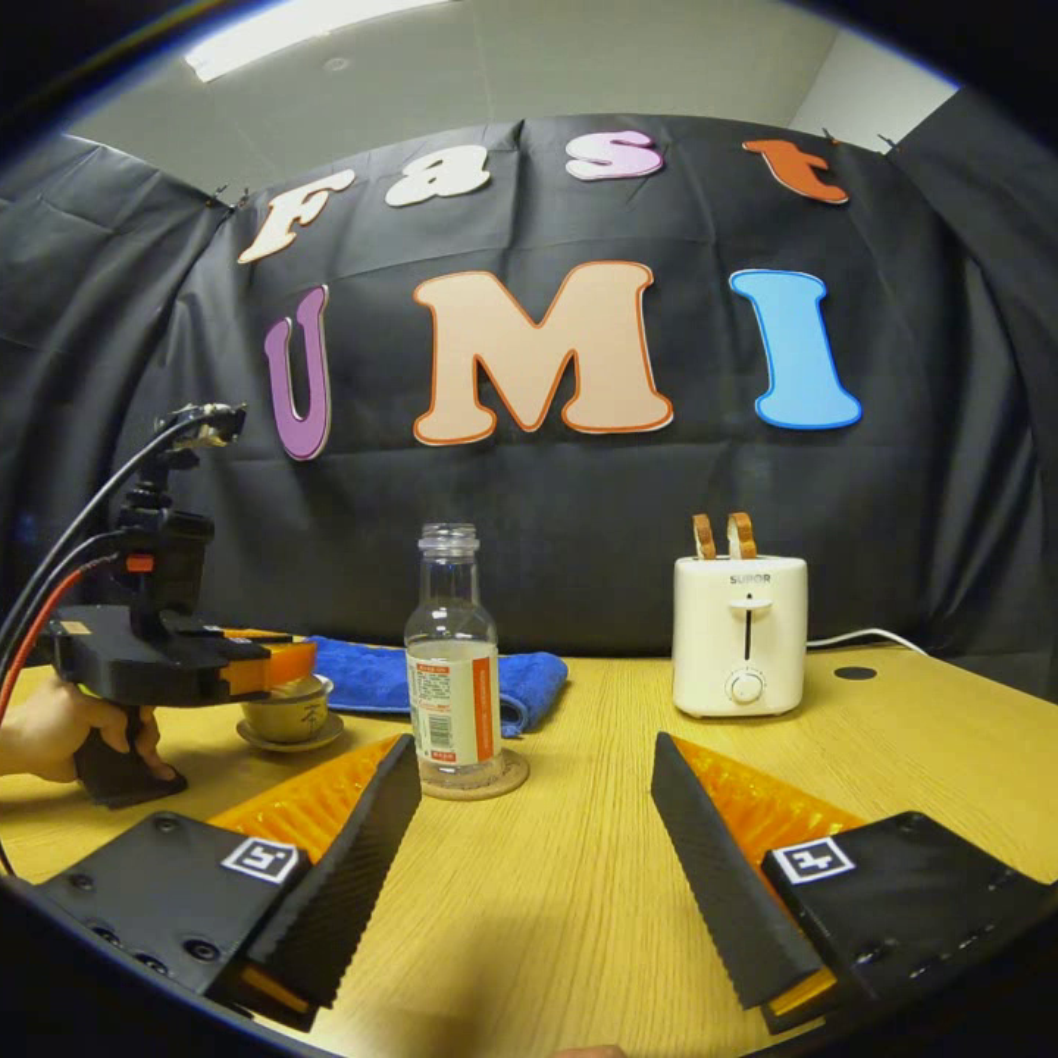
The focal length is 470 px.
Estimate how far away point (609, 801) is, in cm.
27.2
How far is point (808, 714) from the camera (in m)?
0.38
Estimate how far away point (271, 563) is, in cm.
71.8
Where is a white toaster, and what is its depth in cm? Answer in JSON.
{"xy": [739, 635], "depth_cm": 38.8}
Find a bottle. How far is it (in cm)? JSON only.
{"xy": [451, 676], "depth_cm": 28.3}
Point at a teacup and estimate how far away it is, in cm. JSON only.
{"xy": [287, 716], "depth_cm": 30.1}
